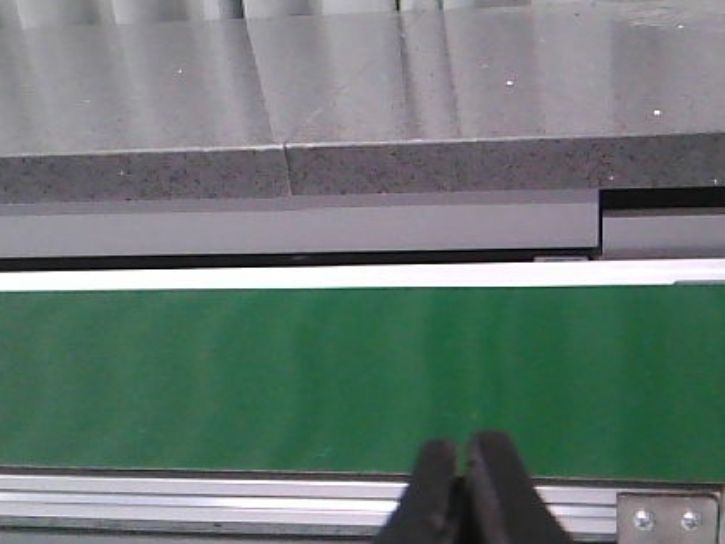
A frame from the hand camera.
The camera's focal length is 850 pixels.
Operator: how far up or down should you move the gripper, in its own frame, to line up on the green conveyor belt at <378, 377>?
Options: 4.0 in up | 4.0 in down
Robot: 4.0 in down
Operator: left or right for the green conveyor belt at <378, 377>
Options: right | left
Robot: left
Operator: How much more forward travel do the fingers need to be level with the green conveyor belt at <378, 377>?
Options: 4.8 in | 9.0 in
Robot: 9.0 in
